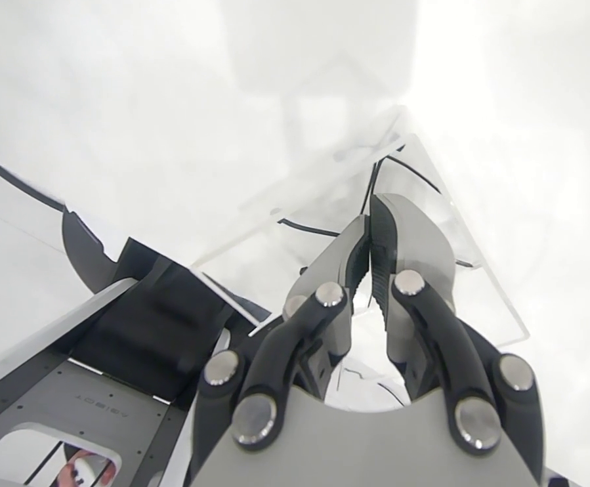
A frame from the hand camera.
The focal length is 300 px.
Query: Is it more than 9 centimeters from the camera to the spot at <138, 111>? Reply YES or NO.
Result: YES
Query: Is it more than 3 centimeters from the camera to the spot at <552, 23>? Reply YES or NO.
Result: YES
Query: Is it more than 20 centimeters from the camera to the spot at <222, 375>? Reply YES or NO.
Result: NO
Query: Is it more than 4 centimeters from the camera to the spot at <581, 109>? Reply YES or NO.
Result: YES
Query: Is it more than 7 centimeters from the camera to the spot at <293, 263>? Reply YES or NO.
Result: YES
Query: Is it more than 23 centimeters from the camera to the spot at <71, 56>? Reply YES or NO.
Result: NO
Query: Estimate the camera's range to the spot at <414, 31>. In cm, please. Round it. Answer in a sentence.
Result: The camera sees the spot at <414, 31> at a depth of 9 centimeters.
